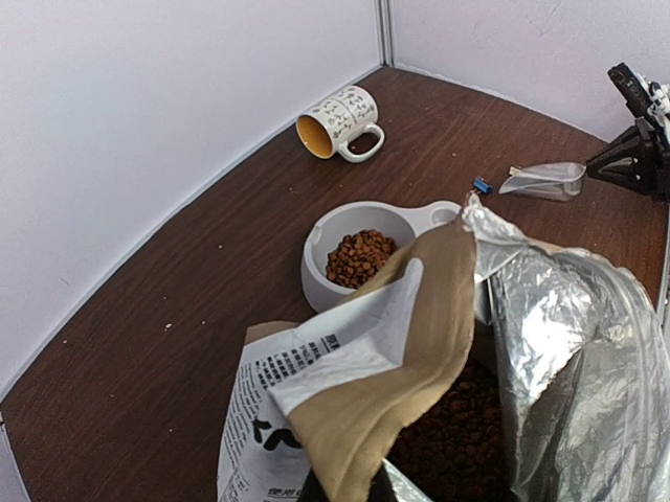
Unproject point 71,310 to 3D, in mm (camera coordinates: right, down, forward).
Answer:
(-460, 81, 471)

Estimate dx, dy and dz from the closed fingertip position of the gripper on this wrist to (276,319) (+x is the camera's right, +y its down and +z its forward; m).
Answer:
(-0.082, 0.016, 0.323)

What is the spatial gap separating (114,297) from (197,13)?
0.47m

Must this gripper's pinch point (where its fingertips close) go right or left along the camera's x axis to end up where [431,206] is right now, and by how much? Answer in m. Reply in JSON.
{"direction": "right", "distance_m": 0.107}

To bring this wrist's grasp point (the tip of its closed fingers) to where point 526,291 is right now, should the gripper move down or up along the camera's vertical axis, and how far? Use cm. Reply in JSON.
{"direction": "up", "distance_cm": 4.2}

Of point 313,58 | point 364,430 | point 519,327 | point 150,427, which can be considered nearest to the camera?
point 364,430

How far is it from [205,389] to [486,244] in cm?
36.6

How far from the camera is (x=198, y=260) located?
0.49 meters

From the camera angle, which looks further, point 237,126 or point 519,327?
point 237,126

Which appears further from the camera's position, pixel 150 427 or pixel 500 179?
pixel 500 179

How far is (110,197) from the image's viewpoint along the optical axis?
0.47 metres

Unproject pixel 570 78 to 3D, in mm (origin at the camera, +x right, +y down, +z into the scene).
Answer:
(464, -376, 553)

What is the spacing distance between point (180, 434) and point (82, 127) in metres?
0.44

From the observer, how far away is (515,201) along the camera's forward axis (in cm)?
47.5

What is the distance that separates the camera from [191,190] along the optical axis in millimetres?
586

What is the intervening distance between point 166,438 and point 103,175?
39.2 centimetres

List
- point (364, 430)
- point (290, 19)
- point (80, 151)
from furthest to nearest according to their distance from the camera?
point (290, 19)
point (80, 151)
point (364, 430)

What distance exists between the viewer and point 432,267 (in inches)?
4.47

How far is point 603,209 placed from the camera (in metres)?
0.45

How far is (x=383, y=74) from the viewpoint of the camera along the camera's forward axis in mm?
757

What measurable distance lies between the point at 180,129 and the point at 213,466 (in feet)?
1.65

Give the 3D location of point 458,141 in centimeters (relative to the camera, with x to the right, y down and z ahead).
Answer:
(19.9, -21.0, 56.9)

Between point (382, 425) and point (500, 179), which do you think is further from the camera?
point (500, 179)

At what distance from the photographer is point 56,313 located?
457 millimetres

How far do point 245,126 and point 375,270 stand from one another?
15.98 inches

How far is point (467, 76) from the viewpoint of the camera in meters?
0.72

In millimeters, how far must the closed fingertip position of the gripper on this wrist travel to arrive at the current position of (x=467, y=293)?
55
